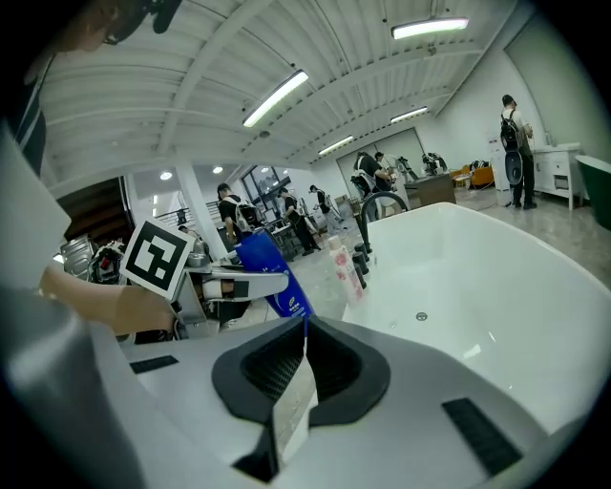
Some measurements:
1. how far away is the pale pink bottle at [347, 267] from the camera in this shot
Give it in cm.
37 cm.
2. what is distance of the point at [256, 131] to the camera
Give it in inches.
95 in.
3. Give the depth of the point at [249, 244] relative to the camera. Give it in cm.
19 cm.
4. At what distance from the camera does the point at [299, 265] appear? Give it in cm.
277 cm.
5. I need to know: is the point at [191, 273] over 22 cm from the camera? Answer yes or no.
No.
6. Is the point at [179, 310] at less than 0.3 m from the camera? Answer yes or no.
Yes.
